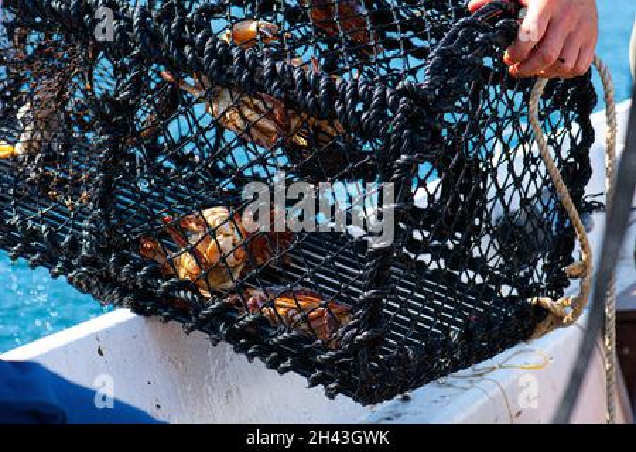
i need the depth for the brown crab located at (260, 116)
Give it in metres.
1.49m
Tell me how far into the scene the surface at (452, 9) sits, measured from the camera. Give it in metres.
1.63m
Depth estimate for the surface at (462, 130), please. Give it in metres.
1.48m
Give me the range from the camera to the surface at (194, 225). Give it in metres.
1.65m
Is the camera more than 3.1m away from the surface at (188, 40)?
No
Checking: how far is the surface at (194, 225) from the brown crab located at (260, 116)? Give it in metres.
0.21m
